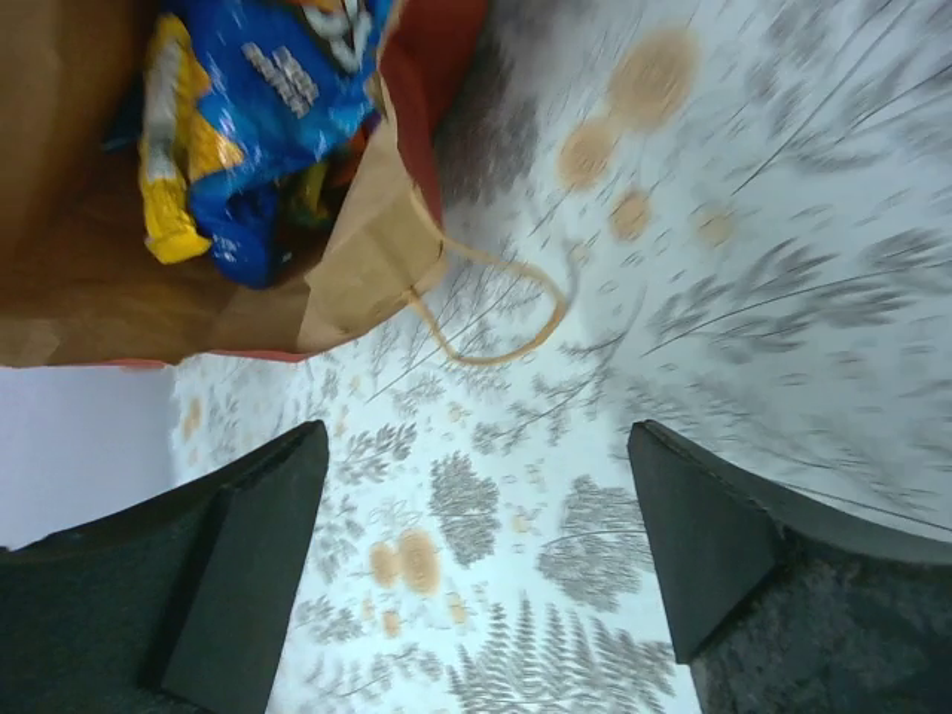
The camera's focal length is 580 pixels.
Which way, and how far, should the hand shift sideways to be centered on the bag at (87, 298)? Use a full sentence. Answer: Centering the tool tip on the bag at (87, 298) calls for a sideways translation of 20.0 centimetres to the left.
If we only count the gripper's forward direction, how far is the bag at (87, 298) from the fingertips? Use a full sentence. Answer: Ignoring sideways offset, the bag at (87, 298) is ahead of the fingertips along the tool axis by 13.1 centimetres.
